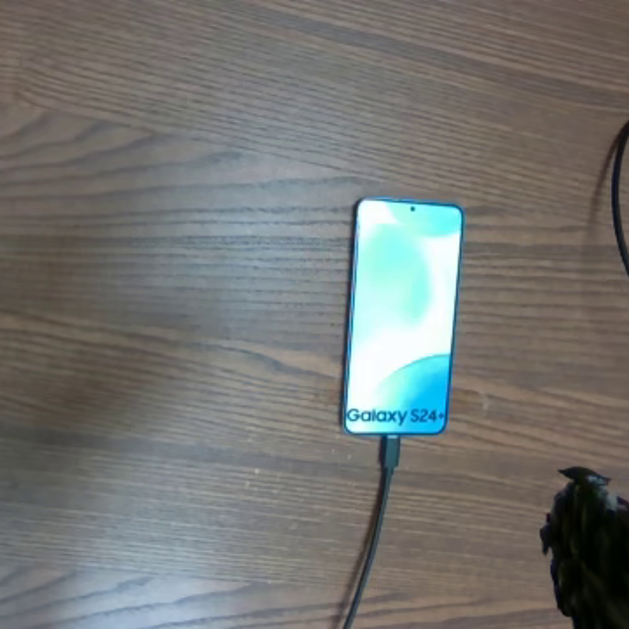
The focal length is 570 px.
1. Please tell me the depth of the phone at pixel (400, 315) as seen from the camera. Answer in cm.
37.8 centimeters
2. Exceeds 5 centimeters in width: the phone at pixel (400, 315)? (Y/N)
Y
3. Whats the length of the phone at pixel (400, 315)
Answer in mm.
155 millimeters
